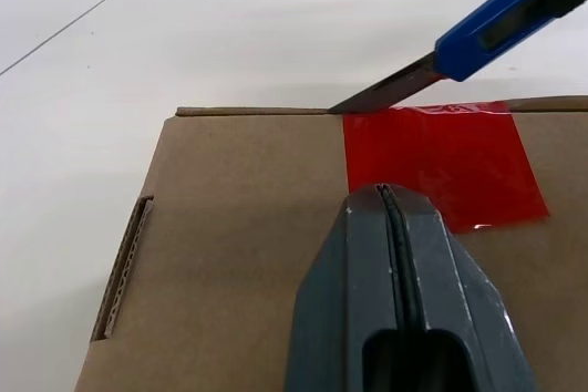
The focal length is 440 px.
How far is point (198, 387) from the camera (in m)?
0.08
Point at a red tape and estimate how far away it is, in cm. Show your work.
Position in the image: (442, 160)
Edge pixels: (348, 174), (528, 163)
Size in the image = sqrt((528 - 348)^2 + (174 - 163)^2) = 180 px
Actual size ≈ 4.9 cm
Depth = focal length * actual size / size in the image = 440 * 4.9 / 180 = 12.0 cm
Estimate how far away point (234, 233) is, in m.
0.10
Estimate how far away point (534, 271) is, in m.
0.10
